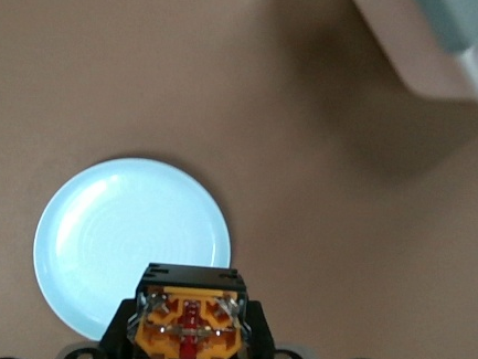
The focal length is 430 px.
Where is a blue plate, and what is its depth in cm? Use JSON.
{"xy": [129, 213], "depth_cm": 41.3}
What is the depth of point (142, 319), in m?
0.132
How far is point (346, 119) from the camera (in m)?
0.433
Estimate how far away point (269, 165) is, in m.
0.430
